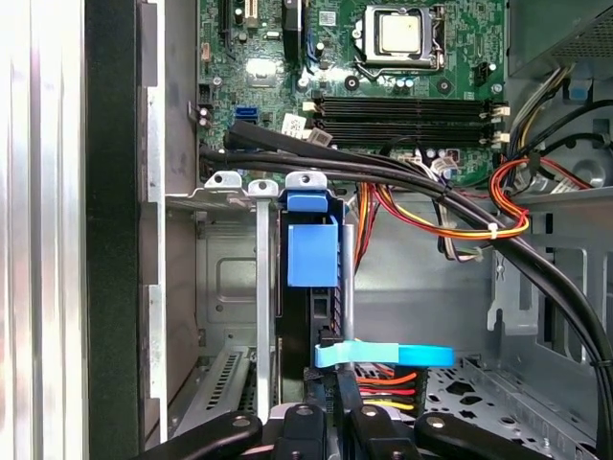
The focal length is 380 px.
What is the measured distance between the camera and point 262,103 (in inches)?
11.59

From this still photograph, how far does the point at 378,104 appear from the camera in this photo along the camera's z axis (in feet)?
0.96

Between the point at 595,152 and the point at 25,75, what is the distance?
474mm

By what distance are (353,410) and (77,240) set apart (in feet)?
0.93

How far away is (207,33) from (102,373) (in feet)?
0.85

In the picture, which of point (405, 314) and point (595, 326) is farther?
point (405, 314)

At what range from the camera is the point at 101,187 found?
137 mm

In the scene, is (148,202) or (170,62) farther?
(170,62)

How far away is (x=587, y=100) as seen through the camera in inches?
12.47

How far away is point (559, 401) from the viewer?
0.24 meters

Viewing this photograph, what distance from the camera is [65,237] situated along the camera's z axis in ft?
1.00

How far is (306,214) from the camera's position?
160 mm

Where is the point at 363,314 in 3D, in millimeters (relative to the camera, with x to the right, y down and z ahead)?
(47, 67, 317)

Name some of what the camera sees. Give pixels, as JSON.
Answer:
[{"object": "flat blue cable", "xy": [383, 356]}]

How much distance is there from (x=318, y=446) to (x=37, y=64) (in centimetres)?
35.6

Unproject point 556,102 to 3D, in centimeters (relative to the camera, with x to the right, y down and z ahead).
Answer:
(20.9, -11.1, 31.3)

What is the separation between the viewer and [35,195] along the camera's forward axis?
30.2 centimetres

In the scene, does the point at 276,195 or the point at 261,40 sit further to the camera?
the point at 261,40
